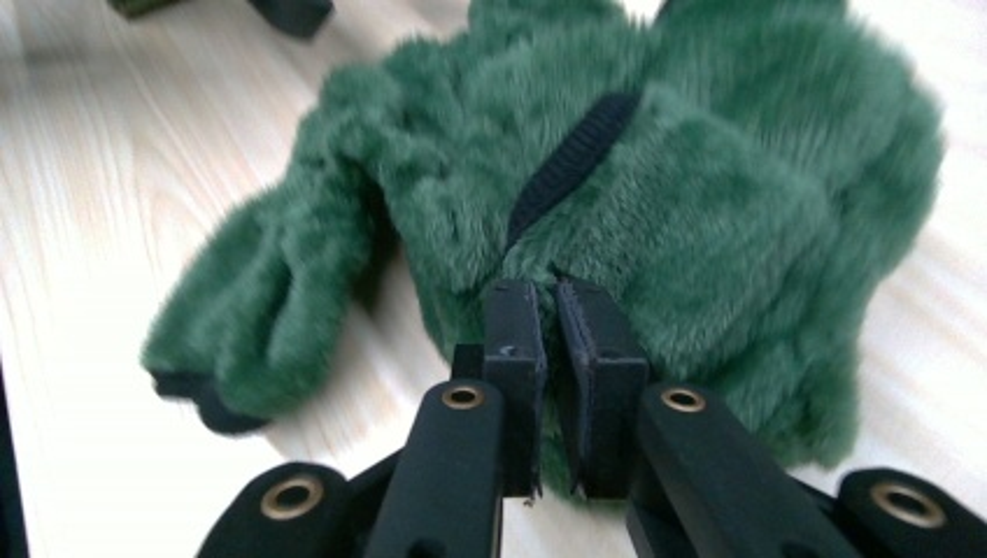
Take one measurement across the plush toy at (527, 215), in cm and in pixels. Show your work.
Real size ≈ 16.6 cm
Edge pixels: (250, 200), (912, 238)
Size in the image = √((912 − 250)² + (238 − 200)²) = 663 px
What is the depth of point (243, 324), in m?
0.128
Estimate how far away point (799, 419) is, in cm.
9.5
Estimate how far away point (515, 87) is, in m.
0.134
